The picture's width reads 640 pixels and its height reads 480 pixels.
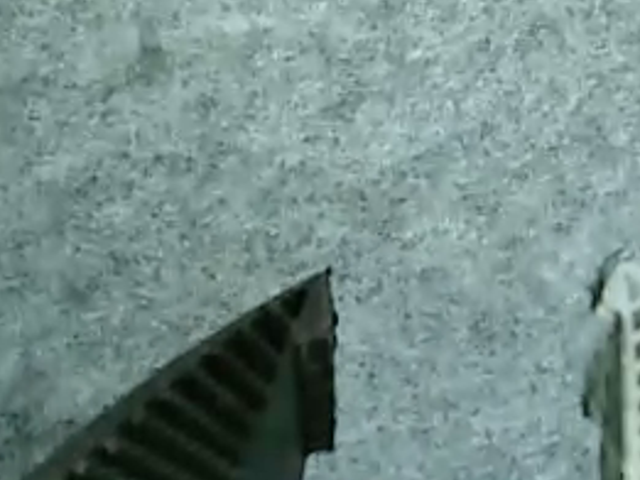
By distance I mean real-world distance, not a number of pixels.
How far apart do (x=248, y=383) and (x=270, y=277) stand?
0.216 feet

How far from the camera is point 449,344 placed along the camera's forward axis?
177 mm

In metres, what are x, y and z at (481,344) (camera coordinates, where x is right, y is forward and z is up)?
(0.026, 0.176, -0.017)

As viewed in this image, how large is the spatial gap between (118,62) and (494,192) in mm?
66

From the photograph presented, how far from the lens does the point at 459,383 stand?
177mm

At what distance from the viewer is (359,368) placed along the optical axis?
0.18 metres

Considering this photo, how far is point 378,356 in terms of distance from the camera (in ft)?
0.59

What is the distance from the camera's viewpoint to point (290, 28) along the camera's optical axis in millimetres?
181

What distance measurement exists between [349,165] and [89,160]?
0.04 m

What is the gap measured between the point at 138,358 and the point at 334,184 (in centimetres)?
4.4

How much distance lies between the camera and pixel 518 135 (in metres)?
0.17

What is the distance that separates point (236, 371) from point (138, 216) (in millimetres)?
74

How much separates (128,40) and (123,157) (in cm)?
2.0

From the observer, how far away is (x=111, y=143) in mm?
188

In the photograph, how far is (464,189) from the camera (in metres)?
0.18

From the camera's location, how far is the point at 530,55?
173 mm

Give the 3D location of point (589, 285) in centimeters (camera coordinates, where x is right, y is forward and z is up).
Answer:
(4.2, 17.3, -0.7)

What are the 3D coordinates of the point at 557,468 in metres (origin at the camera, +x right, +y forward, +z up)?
(0.037, 0.175, -0.036)
